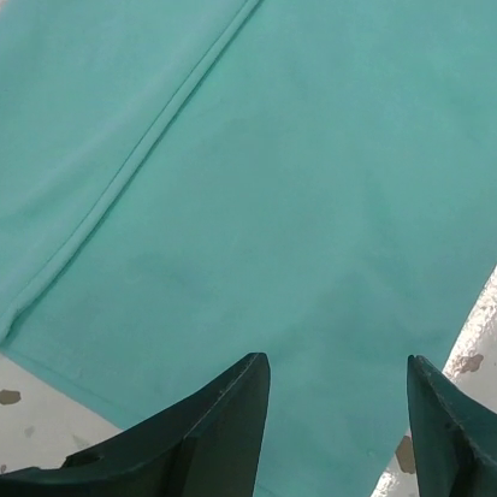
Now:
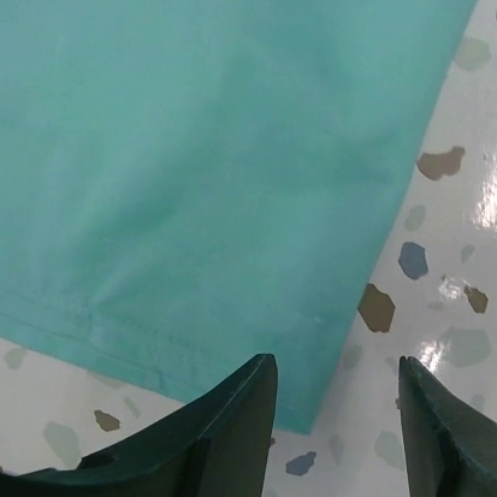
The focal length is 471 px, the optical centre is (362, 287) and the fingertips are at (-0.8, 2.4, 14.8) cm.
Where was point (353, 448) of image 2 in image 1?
out of view
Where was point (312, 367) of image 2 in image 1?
[355, 489]
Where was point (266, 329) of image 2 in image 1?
[327, 452]
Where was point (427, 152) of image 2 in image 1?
[459, 354]
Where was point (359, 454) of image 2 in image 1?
out of view
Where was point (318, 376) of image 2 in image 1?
out of view
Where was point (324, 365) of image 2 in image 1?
[364, 489]
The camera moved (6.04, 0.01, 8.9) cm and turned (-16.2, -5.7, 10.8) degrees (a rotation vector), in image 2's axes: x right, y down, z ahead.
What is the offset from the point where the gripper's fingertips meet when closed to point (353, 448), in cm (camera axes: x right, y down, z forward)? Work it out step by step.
Match in image 1: out of view, so can't triangulate
Depth ≈ 21.1 cm
Right of the camera = (x - centre x) * depth / focal length = (353 - 362) * 21.1 / 471 = -0.4 cm
Down from the camera = (y - centre y) * depth / focal length = (448 - 287) * 21.1 / 471 = 7.2 cm
Offset = (right, down, depth) - fingertips = (-0.4, 7.2, 21.1) - (-0.8, 2.4, 14.8) = (0.4, 4.8, 6.3) cm
Would the fingertips close on that exact spot? no
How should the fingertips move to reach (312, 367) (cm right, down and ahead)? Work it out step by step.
Match in image 1: (355, 489)
Lens distortion: small
Without the rotation = (355, 489) rotated by (16.2, 5.7, -10.8) degrees = (424, 340)
Parallax in x = 424 - 312 = 112 px
Pixels from centre = 424 - 362 = 62 px
Depth = (focal length * move right - pixels from centre * move ahead) / parallax = (471 * 6.04 - 62 * 8.9) / 112 = (2844.84 - 551.8) / 112 = 2293.04 / 112 = 20.5 cm
Right of the camera = (x - centre x) * depth / focal length = (312 - 362) * 20.5 / 471 = -2.2 cm
Down from the camera = (y - centre y) * depth / focal length = (367 - 287) * 20.5 / 471 = 3.5 cm
Offset = (right, down, depth) - fingertips = (-2.2, 3.5, 20.5) - (-0.8, 2.4, 14.8) = (-1.4, 1.1, 5.7) cm
Would the fingertips close on that exact spot? no
